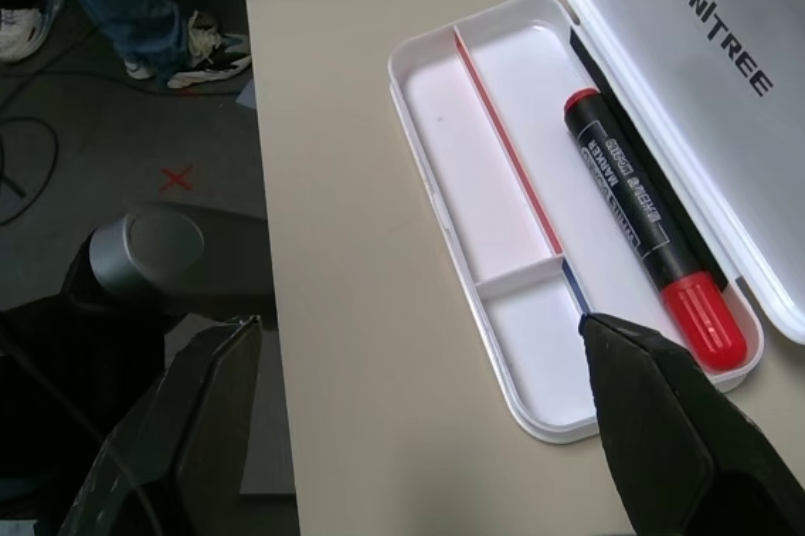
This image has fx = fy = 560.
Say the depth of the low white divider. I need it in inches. 8.3 in
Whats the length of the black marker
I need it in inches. 4.8 in
